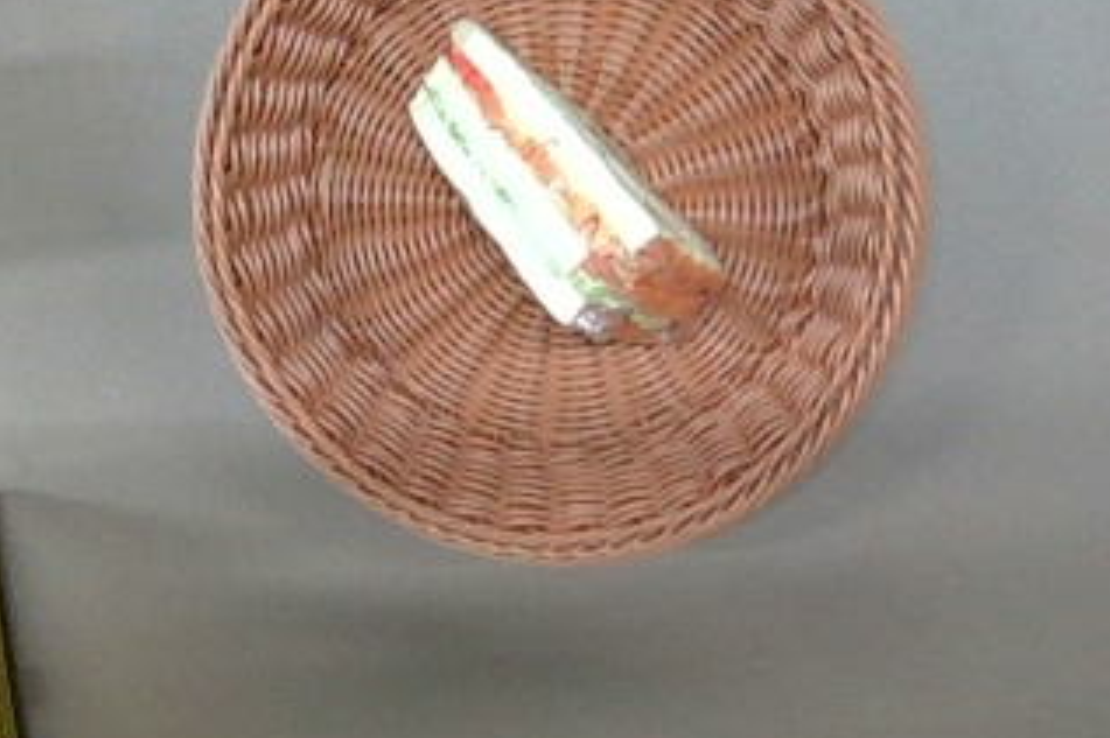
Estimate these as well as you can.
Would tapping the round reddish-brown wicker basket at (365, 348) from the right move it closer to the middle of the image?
No

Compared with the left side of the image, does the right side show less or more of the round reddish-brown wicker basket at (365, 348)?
Less

